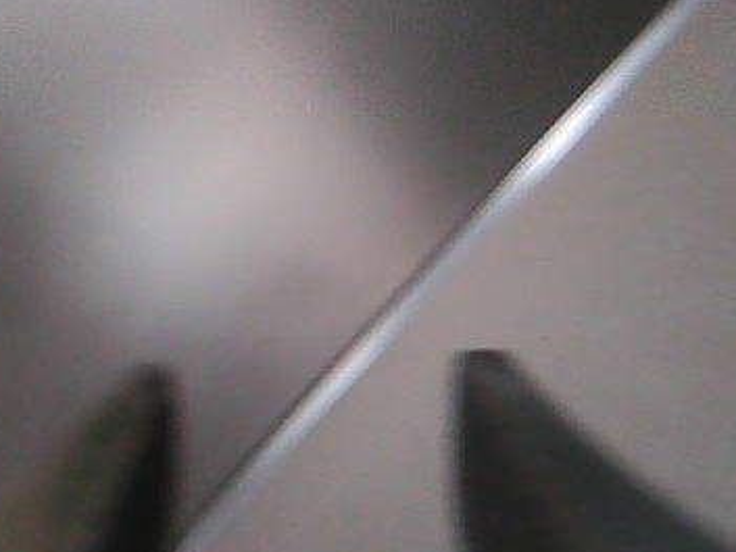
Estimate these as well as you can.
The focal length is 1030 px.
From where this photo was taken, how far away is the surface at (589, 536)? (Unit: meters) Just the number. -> 0.082
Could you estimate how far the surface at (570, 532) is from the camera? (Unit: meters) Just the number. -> 0.083
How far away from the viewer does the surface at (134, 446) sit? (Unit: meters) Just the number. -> 0.096
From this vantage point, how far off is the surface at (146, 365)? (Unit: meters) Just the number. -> 0.298
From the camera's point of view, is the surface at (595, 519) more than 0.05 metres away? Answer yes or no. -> Yes
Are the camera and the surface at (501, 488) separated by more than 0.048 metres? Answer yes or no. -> Yes
